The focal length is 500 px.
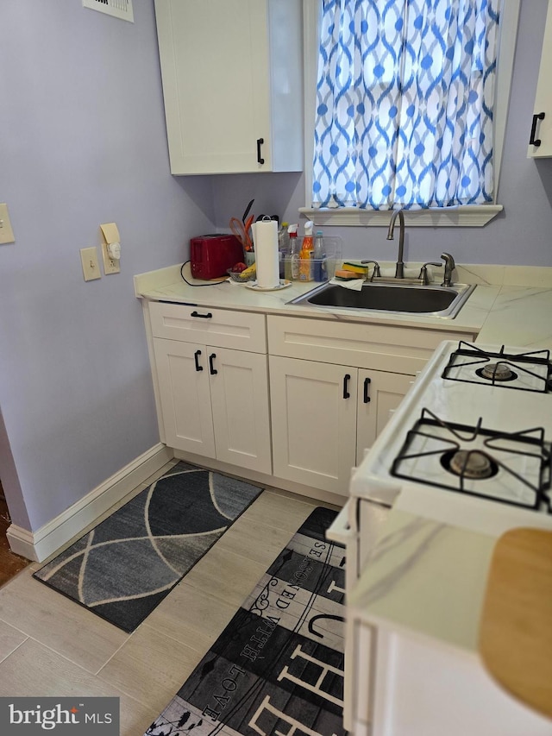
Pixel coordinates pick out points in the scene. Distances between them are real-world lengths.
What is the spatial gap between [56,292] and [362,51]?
1599 mm

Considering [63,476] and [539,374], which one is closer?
[539,374]

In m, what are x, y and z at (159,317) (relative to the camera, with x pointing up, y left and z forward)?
(0.24, 0.54, 2.32)

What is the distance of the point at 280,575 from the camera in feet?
6.11

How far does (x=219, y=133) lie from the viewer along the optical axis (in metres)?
2.21

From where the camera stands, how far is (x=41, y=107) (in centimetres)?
178

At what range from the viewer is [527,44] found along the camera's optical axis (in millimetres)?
1863

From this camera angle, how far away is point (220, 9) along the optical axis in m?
2.04

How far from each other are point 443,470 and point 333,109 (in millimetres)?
1903

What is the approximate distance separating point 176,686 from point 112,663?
0.76 feet

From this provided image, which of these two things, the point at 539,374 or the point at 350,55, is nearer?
the point at 539,374

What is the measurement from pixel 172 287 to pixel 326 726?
6.05 ft

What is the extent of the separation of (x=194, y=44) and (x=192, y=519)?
204 cm

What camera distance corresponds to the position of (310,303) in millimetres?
2119

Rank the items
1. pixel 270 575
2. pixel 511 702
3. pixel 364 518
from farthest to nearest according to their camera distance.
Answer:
1. pixel 270 575
2. pixel 364 518
3. pixel 511 702

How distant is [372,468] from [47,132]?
1.71 meters

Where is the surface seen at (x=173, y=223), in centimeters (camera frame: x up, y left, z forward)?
(71, 50, 247)

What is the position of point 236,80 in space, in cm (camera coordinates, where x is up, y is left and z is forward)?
(120, 16, 209)

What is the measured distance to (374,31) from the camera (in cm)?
205

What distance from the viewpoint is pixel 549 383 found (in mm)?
1162

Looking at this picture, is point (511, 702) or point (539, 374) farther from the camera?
point (539, 374)

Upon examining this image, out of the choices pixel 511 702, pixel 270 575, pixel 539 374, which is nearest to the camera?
pixel 511 702

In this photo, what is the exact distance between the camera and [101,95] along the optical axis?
2.00 m
